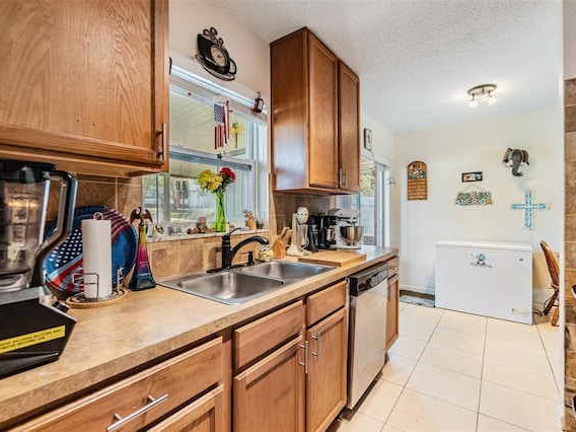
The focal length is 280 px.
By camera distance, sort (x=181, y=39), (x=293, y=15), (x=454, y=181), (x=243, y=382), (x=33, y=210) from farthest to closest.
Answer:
(x=454, y=181) > (x=293, y=15) > (x=181, y=39) > (x=243, y=382) > (x=33, y=210)

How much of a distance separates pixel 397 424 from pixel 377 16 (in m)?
2.50

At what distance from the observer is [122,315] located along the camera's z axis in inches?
34.5

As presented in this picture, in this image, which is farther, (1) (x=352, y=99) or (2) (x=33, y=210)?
(1) (x=352, y=99)

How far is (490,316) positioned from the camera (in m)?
3.25

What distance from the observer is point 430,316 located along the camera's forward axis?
3.27m

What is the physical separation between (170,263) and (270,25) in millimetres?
1654

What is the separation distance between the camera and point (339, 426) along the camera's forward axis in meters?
1.63

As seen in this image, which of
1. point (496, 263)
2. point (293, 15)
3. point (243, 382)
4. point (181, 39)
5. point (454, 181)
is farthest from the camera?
point (454, 181)

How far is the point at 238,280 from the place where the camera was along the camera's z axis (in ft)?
5.07

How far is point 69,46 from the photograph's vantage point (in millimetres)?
824

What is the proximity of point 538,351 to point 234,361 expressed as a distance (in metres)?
2.92

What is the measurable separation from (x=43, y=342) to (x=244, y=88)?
1.69m

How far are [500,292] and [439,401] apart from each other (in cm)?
198

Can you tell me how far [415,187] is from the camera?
4141 mm

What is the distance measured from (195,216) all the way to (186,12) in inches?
43.8

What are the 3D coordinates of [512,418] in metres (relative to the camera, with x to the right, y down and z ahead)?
(1.36, 1.23, 1.70)

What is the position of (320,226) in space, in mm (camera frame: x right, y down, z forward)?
(285, 94, 2430)

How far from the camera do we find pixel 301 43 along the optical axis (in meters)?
1.91

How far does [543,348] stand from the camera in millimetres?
2526

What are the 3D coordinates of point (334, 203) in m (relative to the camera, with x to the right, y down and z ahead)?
(0.48, -0.13, 2.94)

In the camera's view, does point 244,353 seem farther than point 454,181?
No

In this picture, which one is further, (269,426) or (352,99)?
(352,99)
